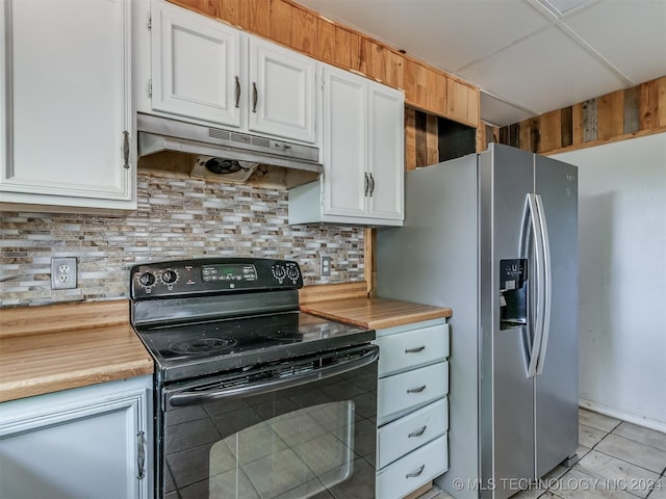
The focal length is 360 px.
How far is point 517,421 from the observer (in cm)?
173

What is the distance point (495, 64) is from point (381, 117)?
947 millimetres

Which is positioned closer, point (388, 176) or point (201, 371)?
point (201, 371)

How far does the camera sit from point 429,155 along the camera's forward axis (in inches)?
101

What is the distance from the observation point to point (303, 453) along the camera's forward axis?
1252mm

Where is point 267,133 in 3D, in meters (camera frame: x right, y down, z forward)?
(-0.29, -0.51, 1.57)

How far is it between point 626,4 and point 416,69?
1.05m

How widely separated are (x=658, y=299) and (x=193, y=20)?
3.22 metres

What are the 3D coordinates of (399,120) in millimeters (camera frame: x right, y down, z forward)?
(386, -758, 2086)

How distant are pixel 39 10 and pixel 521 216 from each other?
2.04 m

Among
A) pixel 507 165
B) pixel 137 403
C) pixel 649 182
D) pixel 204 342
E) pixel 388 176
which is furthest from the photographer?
pixel 649 182

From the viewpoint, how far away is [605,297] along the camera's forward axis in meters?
2.71

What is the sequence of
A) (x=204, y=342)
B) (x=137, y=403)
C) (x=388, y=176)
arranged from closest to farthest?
(x=137, y=403), (x=204, y=342), (x=388, y=176)

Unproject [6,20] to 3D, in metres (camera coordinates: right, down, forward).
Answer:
(-0.96, -0.68, 1.05)

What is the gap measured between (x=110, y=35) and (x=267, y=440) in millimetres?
1458

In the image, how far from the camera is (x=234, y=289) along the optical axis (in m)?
1.63

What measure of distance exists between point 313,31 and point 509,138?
7.62 ft

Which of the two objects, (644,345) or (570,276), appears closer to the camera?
(570,276)

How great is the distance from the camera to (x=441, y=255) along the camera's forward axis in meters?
1.88

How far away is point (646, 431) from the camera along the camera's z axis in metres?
2.42

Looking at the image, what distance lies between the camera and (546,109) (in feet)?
9.84

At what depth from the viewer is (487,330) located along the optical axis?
5.47 ft

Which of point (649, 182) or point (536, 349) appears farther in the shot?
point (649, 182)
